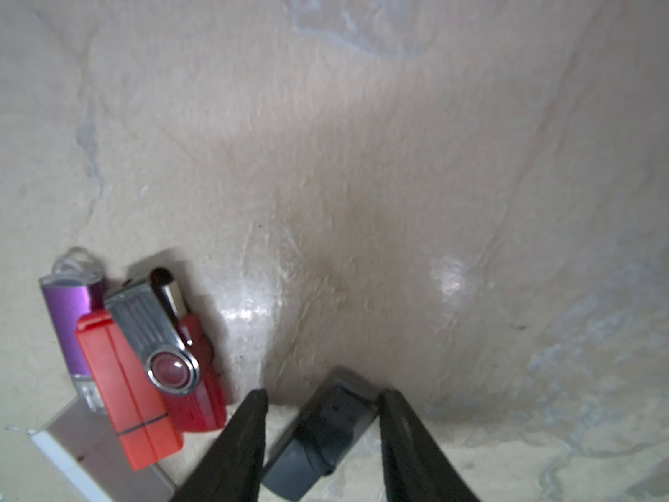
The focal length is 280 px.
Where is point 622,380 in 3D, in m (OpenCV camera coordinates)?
(0.090, 0.038, 0.092)

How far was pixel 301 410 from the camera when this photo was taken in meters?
0.102

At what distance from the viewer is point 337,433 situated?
0.091m

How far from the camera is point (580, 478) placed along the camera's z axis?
0.105 m

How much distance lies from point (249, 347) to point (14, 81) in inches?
3.91

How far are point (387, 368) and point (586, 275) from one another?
6.3 centimetres

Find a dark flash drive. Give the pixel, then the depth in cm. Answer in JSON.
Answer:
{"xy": [336, 415], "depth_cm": 9.0}

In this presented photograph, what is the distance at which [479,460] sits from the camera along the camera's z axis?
4.13 inches

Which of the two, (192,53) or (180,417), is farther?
(180,417)

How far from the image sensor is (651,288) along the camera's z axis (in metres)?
0.083

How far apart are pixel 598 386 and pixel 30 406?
210 millimetres

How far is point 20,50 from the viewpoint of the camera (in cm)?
7.2

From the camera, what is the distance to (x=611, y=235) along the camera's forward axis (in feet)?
0.261

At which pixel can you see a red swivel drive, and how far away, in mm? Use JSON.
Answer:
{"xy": [169, 347], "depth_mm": 85}

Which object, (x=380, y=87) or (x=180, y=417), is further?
(x=180, y=417)

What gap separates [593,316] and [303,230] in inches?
3.50

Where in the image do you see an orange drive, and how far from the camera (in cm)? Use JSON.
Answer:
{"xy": [126, 391], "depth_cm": 9.0}

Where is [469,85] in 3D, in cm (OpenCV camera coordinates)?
(3.3, -3.8, 7.0)

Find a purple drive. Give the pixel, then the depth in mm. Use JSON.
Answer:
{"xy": [67, 321], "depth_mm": 88}

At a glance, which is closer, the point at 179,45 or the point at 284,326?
the point at 179,45

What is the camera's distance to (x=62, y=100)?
0.075 metres

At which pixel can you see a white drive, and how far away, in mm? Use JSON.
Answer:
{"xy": [100, 456], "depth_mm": 99}
